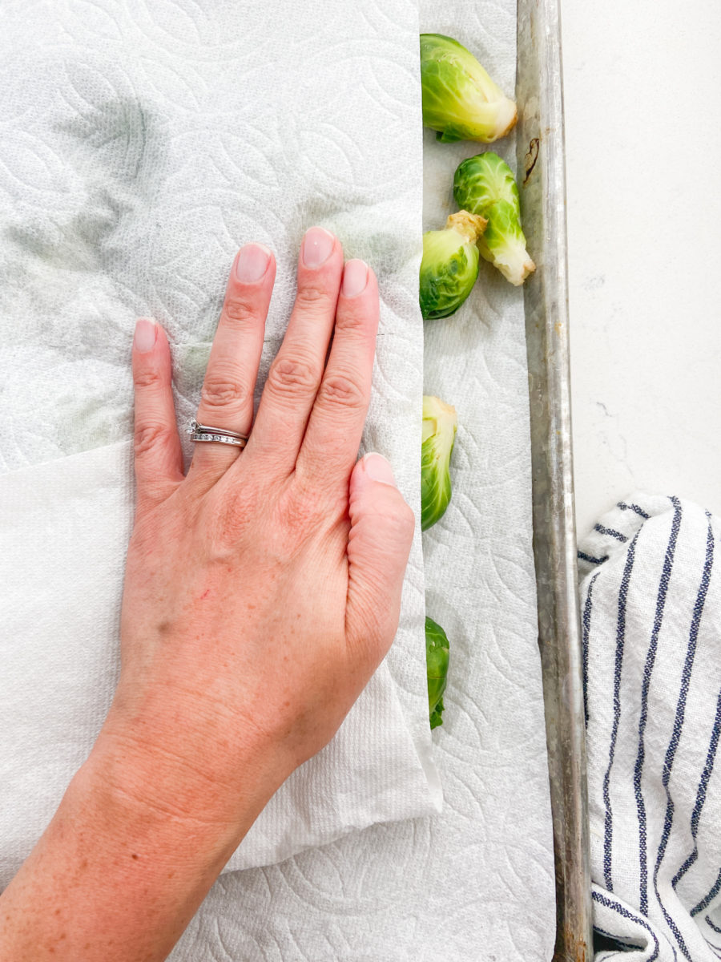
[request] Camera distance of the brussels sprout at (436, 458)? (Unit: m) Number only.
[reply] 0.279
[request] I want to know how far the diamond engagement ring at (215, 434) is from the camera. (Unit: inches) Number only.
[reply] 9.6
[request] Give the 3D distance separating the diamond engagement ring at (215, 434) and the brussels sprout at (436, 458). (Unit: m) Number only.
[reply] 0.075
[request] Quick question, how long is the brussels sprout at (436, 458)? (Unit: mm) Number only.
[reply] 44
